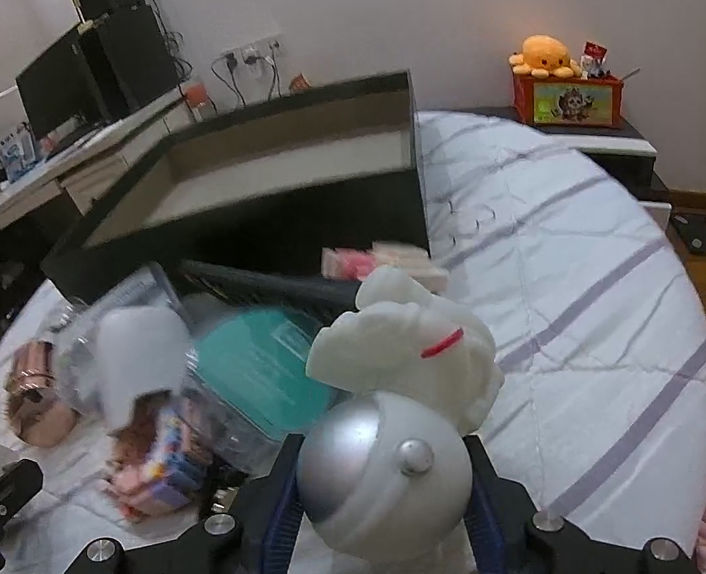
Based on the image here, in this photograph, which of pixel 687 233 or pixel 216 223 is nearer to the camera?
pixel 216 223

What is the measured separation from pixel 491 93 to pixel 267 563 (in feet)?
4.86

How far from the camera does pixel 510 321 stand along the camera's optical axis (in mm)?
174

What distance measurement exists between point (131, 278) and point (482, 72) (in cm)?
134.6

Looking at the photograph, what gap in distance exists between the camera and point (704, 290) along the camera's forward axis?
3.134ft

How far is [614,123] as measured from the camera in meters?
1.01

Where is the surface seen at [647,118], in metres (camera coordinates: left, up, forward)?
(-1.050, 0.672, 1.138)

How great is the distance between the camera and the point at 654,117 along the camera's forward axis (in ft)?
3.68

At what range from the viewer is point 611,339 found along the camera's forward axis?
15.2 centimetres

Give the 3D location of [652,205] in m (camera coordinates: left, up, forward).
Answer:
(-0.851, 0.270, 0.945)

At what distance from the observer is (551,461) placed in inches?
4.78

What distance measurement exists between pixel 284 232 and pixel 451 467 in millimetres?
163

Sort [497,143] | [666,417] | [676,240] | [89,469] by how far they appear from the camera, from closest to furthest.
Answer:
1. [666,417]
2. [89,469]
3. [497,143]
4. [676,240]

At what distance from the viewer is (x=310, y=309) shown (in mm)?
162

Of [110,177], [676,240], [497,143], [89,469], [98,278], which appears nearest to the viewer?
[89,469]

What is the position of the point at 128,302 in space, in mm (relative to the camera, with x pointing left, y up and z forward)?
(131, -5, 214)

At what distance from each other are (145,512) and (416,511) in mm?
121

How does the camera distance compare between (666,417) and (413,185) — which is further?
(413,185)

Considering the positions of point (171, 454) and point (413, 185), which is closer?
point (171, 454)

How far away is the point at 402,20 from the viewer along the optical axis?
1145 mm

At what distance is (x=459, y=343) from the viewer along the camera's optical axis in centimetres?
11.6

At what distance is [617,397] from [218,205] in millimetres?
210

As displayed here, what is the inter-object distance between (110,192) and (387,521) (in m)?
0.38
